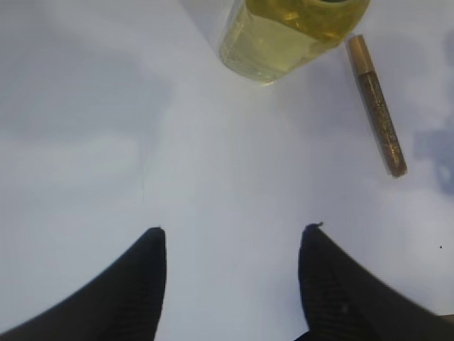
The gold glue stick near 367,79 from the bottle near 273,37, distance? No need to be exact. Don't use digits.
fifteen centimetres
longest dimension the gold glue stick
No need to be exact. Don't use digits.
thirteen centimetres
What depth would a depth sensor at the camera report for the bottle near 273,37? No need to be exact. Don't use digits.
nineteen centimetres
